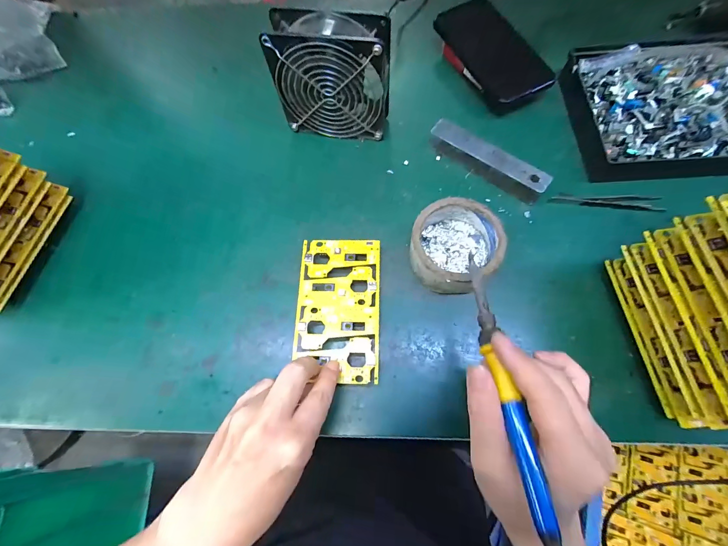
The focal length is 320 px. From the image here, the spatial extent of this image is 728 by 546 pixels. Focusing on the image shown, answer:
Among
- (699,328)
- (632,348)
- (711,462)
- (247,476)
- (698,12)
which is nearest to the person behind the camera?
(247,476)

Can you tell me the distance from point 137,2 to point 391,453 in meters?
2.475

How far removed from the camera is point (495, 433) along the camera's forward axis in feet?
0.684

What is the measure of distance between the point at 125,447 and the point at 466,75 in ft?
4.173

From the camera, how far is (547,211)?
341 millimetres

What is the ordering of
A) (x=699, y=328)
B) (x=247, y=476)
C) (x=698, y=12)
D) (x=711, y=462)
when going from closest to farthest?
(x=247, y=476) → (x=699, y=328) → (x=698, y=12) → (x=711, y=462)

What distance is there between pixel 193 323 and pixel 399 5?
0.518 m

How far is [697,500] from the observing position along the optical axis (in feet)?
1.712

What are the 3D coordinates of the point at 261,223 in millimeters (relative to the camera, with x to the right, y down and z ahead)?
(-118, -57, 365)

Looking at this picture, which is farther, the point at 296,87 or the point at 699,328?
the point at 296,87

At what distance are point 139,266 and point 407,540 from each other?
0.386 metres

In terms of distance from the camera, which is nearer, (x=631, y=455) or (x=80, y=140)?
(x=80, y=140)

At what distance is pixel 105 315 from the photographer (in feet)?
1.106

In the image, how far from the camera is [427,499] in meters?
0.297

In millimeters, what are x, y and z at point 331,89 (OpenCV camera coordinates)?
(-34, -193, 332)

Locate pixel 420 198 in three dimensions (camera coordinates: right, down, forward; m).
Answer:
(0.064, -0.084, 0.359)

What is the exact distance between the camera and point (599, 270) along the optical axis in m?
0.311

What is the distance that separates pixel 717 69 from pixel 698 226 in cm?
30.8

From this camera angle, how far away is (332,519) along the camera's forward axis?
30.4 centimetres

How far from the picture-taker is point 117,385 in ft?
1.018

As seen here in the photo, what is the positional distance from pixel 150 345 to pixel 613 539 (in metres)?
0.728

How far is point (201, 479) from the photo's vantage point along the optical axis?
207 mm

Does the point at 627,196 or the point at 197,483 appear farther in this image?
the point at 627,196
